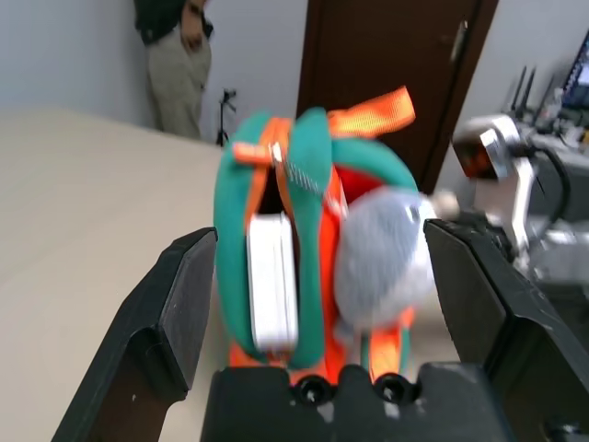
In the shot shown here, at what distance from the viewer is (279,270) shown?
0.231m

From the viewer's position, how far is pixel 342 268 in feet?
0.742

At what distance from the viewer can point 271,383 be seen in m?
0.064

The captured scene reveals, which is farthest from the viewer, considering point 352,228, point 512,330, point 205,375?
point 205,375

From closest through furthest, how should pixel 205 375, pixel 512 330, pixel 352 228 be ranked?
1. pixel 512 330
2. pixel 352 228
3. pixel 205 375

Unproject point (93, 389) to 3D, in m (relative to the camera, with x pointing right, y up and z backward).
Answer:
(-0.036, -0.030, -0.064)

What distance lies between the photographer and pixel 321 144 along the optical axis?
9.39 inches

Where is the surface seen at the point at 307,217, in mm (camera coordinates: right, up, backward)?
(7, 3, -227)

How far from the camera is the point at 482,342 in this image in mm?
81

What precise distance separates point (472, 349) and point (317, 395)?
0.146 feet

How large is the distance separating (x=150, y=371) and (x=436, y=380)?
5.9 cm

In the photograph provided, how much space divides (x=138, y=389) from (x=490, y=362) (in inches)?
2.96

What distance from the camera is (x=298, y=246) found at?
0.237 metres

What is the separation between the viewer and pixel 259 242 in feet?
0.766

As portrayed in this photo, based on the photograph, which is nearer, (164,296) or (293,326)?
(164,296)

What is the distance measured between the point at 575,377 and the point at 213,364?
34.9 cm

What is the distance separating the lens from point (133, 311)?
8.1 cm

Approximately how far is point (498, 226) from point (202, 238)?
26.4 centimetres

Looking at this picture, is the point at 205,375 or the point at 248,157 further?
the point at 205,375

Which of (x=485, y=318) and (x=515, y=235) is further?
(x=515, y=235)

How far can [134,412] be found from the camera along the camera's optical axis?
7.3cm

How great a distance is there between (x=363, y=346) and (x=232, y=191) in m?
0.138

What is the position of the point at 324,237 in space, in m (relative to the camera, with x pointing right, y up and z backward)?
(0.017, -0.009, -0.229)
